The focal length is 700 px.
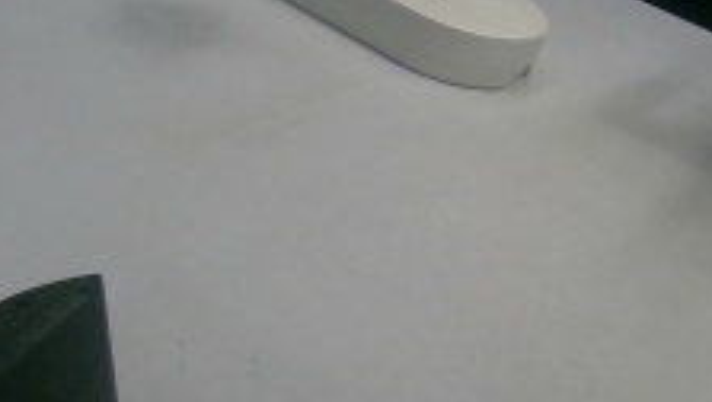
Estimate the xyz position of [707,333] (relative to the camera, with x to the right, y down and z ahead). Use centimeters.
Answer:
(13.0, 4.9, 24.8)

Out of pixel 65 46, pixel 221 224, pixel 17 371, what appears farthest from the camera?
pixel 65 46

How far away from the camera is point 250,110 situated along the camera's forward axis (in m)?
0.298

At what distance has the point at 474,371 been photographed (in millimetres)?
209

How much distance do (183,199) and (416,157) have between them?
0.338ft

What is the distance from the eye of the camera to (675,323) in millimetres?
248

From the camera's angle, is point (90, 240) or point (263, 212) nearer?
point (90, 240)

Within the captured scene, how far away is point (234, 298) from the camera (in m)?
0.212

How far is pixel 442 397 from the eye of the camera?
7.79 inches

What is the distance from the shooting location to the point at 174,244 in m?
0.225

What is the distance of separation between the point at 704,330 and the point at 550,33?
0.844ft

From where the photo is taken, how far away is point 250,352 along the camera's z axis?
196 millimetres

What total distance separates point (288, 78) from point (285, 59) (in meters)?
0.019

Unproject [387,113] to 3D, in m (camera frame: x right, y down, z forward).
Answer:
(0.015, -0.040, 0.323)

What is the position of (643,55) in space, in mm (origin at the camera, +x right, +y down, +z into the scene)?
(191, -96, 459)

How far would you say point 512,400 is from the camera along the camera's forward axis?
0.665ft

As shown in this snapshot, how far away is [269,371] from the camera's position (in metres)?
0.193

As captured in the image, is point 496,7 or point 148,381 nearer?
point 148,381

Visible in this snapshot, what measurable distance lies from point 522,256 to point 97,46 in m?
0.203

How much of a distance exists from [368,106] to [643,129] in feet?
0.518

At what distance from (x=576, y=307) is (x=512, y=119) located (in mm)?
129

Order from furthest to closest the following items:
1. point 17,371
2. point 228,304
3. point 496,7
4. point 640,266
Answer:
point 496,7
point 640,266
point 228,304
point 17,371

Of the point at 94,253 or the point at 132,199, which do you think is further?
the point at 132,199
